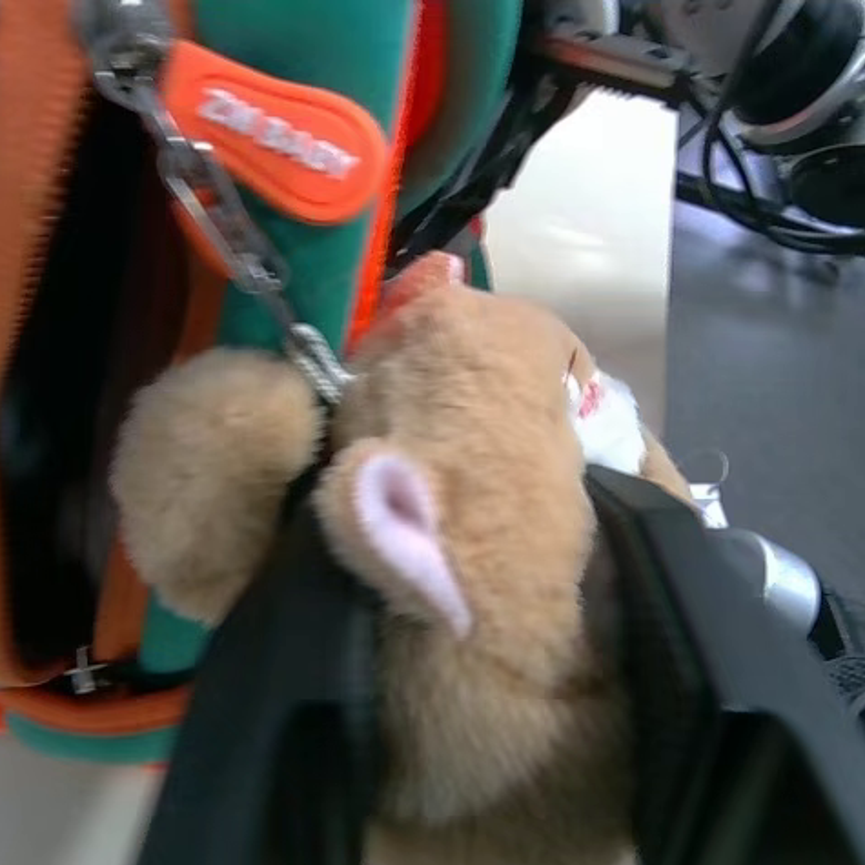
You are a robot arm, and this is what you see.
Operator: To drag a cursor across this photo from the tan plush bear to the orange rubber zipper tag at (305, 146), which way would you move the mouse, left or right?
Robot: left
Operator: Suppose the orange rubber zipper tag at (305, 146) gets packed so it sits right over the tan plush bear. In the photo, does the orange rubber zipper tag at (305, 146) move right or left?
Robot: right
